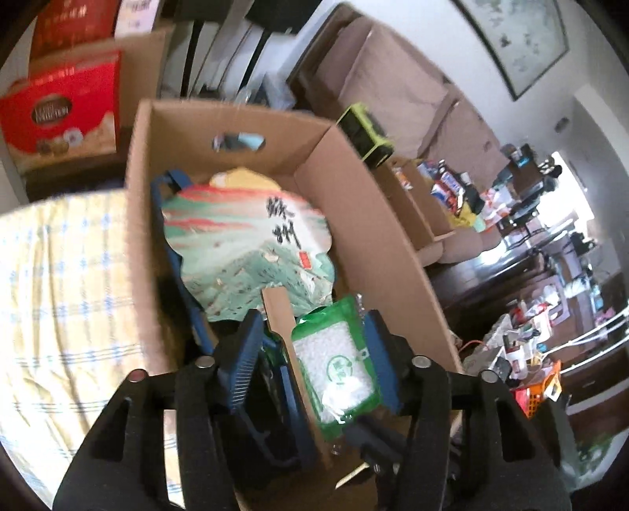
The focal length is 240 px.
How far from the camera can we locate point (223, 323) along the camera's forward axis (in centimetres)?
20.5

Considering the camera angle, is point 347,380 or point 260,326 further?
point 347,380

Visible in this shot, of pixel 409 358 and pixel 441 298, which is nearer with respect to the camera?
pixel 409 358

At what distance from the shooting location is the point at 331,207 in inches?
12.71

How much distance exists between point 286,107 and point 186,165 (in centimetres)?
62.3

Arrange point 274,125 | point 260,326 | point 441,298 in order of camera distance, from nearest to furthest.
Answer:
1. point 260,326
2. point 274,125
3. point 441,298

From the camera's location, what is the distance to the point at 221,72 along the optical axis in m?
0.707

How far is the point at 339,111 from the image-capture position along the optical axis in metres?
0.705

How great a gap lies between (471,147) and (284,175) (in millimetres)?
1454

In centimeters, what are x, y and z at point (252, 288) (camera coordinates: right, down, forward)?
(-5.5, 3.2, 22.0)

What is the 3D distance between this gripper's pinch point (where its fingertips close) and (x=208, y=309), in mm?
108

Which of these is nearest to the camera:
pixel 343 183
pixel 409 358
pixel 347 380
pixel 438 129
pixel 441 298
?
pixel 409 358

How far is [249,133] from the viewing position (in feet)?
0.869

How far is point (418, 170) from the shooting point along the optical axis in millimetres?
909

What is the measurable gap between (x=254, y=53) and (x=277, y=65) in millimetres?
194

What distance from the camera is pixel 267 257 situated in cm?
24.5

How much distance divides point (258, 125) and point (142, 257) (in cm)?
21.3

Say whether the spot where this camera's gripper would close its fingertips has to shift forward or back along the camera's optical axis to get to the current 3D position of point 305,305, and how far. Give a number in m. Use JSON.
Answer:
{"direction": "forward", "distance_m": 0.111}

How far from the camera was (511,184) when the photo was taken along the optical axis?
1942 mm

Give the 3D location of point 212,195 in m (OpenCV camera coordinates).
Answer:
(-0.114, -0.066, 0.255)

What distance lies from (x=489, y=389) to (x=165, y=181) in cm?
32.9

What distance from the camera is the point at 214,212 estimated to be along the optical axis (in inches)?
9.58

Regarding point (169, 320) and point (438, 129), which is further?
point (438, 129)

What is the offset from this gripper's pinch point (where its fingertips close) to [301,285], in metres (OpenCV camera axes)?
(-0.011, -0.003, 0.119)

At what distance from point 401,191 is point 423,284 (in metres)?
0.610

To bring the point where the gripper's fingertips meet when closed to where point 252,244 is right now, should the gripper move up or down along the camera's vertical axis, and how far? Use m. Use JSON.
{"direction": "up", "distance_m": 0.045}

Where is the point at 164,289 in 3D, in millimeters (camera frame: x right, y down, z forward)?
(-138, 33, 195)
